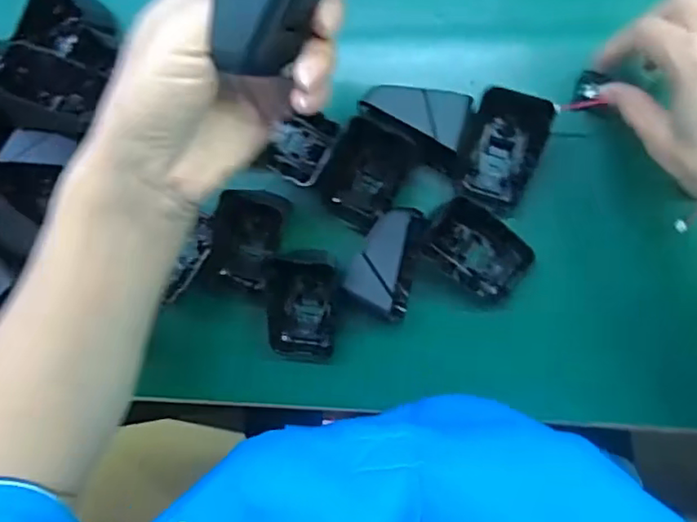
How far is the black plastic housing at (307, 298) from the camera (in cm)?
38.7
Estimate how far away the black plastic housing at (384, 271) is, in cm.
36.8
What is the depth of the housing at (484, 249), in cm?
37.3
